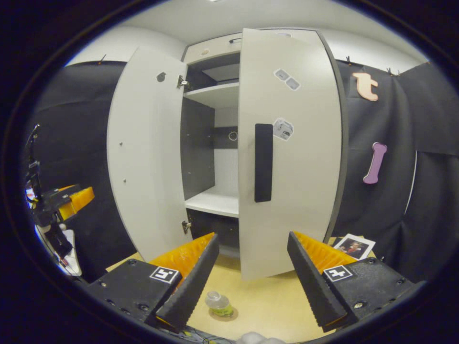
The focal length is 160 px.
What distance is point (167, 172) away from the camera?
0.463 meters

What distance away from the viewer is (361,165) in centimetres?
67.1

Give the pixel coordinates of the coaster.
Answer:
[235,313]

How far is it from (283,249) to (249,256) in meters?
0.089

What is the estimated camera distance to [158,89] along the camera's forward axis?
364 mm

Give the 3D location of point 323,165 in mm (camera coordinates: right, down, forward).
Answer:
(211, -18, 300)

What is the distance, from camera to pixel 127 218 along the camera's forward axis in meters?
0.319

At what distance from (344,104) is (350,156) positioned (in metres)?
0.622

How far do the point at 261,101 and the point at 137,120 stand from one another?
1.022ft

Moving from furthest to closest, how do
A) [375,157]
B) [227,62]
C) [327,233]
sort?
1. [375,157]
2. [227,62]
3. [327,233]

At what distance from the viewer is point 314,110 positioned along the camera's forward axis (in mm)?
275

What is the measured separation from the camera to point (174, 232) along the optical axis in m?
0.484

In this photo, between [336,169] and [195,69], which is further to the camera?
[195,69]

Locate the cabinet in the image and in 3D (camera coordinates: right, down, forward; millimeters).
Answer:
[224,143], at (-25, -147, 691)

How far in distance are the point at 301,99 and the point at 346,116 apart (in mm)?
134

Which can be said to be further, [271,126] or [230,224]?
[230,224]

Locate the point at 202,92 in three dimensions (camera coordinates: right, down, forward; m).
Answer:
(-0.102, -0.315, 0.468)

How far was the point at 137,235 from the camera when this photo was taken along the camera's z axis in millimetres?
344

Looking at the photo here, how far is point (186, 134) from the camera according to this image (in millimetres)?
532
